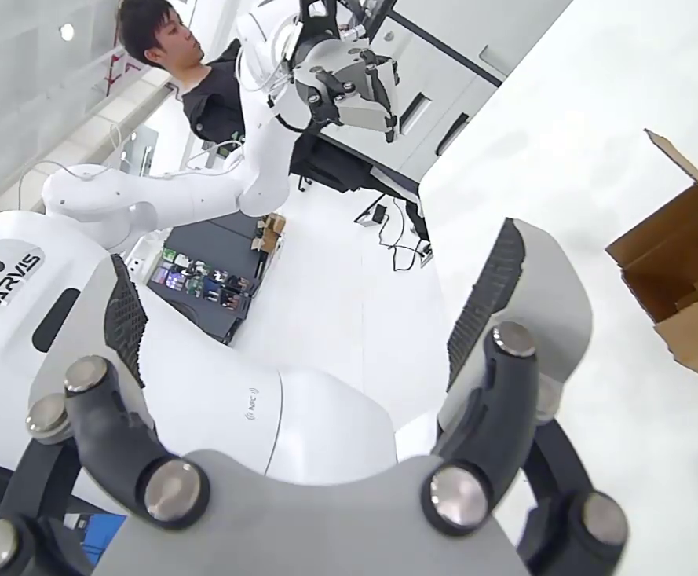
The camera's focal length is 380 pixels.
Estimate how far from the lens the surface at (578,437) is. 368mm
Find the distance between the surface at (666,130) and the surface at (550,441). 438mm
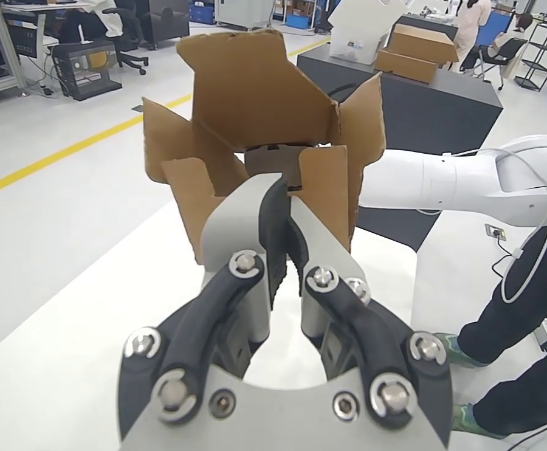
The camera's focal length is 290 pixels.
Estimate how far from the lens the surface at (490,276) is. 1534mm
Find the distance between the surface at (82,75) and the surface at (89,90). 141mm
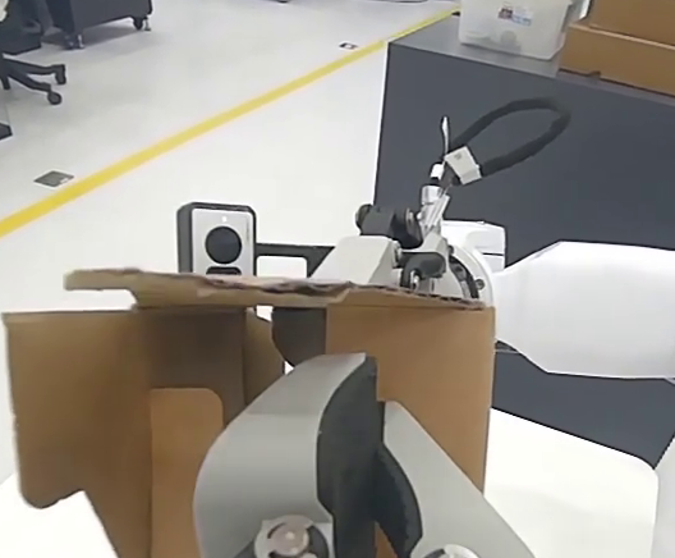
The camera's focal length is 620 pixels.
Estimate how far from the lens the surface at (552,30) is. 1121mm
Find the distance between the surface at (577,192) and the surface at (552,30). 278mm
